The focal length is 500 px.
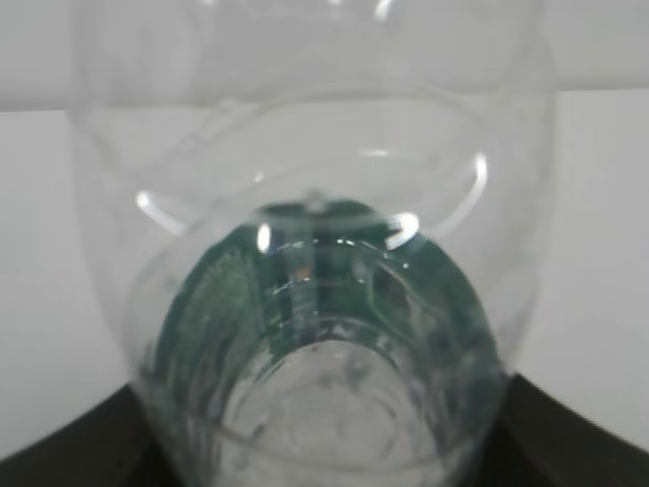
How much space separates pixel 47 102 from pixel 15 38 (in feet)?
0.216

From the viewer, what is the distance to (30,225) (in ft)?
1.098

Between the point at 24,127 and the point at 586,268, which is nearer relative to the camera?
the point at 586,268

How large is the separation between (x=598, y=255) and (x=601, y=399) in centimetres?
8.8

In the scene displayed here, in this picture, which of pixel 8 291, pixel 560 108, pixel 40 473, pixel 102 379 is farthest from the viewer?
pixel 560 108

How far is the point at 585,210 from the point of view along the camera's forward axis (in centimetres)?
29.1

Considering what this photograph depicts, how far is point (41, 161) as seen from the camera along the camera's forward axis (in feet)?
1.328

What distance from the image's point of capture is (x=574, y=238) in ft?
0.896

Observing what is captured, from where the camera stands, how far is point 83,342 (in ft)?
0.820

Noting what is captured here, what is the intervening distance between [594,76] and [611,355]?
0.943 ft

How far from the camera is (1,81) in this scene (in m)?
0.494

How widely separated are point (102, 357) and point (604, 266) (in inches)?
9.97

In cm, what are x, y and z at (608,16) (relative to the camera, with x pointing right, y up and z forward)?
(21.6, 15.9, 38.3)

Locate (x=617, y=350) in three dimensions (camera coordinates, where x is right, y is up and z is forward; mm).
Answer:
(125, -54, 216)

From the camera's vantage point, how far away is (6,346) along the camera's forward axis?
0.830 ft

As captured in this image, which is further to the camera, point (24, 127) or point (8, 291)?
point (24, 127)

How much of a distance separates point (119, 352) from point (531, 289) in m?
0.204

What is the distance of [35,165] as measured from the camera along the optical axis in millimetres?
401

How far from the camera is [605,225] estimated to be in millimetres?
278

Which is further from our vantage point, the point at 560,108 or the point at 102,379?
the point at 560,108

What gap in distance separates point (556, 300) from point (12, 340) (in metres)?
0.272

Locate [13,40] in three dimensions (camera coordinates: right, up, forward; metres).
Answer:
(-0.289, 0.170, 0.462)

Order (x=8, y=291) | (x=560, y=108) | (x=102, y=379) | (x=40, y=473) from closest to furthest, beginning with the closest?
(x=40, y=473), (x=102, y=379), (x=8, y=291), (x=560, y=108)
